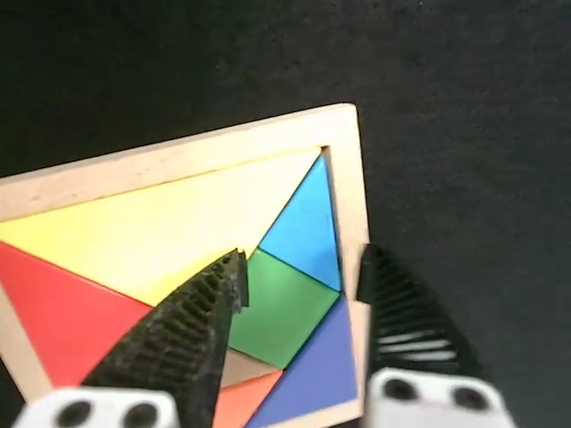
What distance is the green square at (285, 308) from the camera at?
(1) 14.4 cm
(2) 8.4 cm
1
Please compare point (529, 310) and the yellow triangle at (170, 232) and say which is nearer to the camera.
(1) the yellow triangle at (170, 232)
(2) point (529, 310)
1
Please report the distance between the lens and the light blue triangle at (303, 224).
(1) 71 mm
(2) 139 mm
2
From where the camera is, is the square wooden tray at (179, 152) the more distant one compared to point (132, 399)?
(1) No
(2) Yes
2
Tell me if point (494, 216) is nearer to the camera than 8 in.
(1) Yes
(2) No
1
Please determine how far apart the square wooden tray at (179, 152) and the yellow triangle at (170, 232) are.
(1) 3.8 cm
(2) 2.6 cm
2
